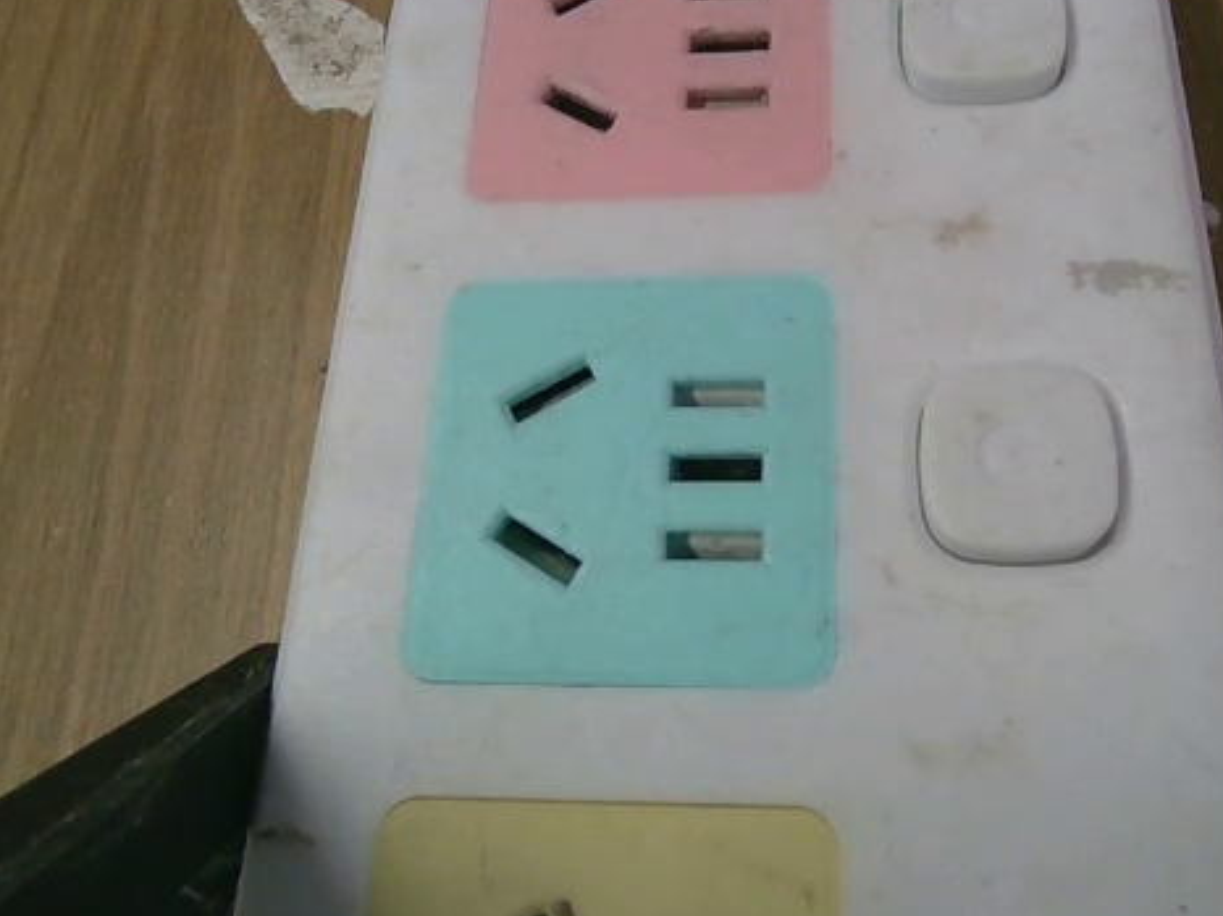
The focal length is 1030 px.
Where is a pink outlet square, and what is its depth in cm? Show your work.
Pixel: (660, 38)
Edge pixels: (484, 55), (827, 48)
Apparent size = √((827 − 484)² + (55 − 48)²) = 343 px
Actual size ≈ 3.3 cm
Depth = focal length × actual size ÷ apparent size = 1030 × 3.3 ÷ 343 = 9.9 cm
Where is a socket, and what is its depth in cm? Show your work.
Pixel: (583, 883)
Edge pixels: (373, 883), (838, 883)
Apparent size = 838 − 373 = 465 px
Actual size ≈ 3.3 cm
Depth = focal length × actual size ÷ apparent size = 1030 × 3.3 ÷ 465 = 7.3 cm
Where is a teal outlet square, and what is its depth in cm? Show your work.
Pixel: (631, 523)
Edge pixels: (426, 481), (833, 481)
Apparent size = 833 − 426 = 407 px
Actual size ≈ 3.3 cm
Depth = focal length × actual size ÷ apparent size = 1030 × 3.3 ÷ 407 = 8.4 cm
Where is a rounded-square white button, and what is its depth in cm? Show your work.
Pixel: (988, 24)
Edge pixels: (901, 27), (1066, 27)
Apparent size = 1066 − 901 = 165 px
Actual size ≈ 1.5 cm
Depth = focal length × actual size ÷ apparent size = 1030 × 1.5 ÷ 165 = 9.4 cm
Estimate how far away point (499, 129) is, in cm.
9.5
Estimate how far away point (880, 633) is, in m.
0.076
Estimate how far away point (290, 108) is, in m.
0.138
